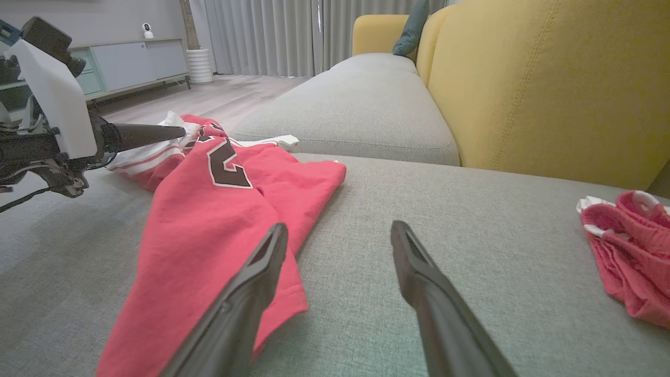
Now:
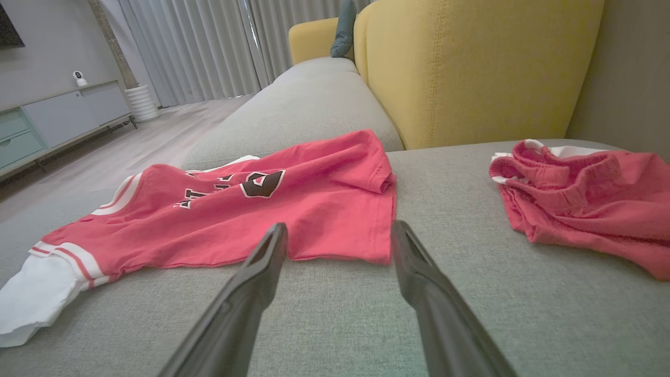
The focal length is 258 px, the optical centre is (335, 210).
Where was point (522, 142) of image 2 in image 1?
[630, 192]
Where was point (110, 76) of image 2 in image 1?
[175, 34]
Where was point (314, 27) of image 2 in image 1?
[381, 21]
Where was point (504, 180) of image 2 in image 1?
[601, 232]
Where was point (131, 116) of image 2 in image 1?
[187, 76]
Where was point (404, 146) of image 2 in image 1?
[461, 163]
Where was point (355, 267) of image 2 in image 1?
hidden
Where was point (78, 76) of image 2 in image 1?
[147, 28]
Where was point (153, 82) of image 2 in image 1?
[214, 47]
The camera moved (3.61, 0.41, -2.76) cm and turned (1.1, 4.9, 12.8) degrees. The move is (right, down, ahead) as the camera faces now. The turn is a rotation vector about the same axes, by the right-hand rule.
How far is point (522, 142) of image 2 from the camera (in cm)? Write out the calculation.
Match in image 1: (630, 192)
Lens distortion: too large to triangulate
Estimated depth ≈ 25.4 cm
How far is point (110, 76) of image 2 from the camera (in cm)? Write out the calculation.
Match in image 1: (175, 34)
Lens distortion: too large to triangulate
Estimated depth ≈ 269.1 cm
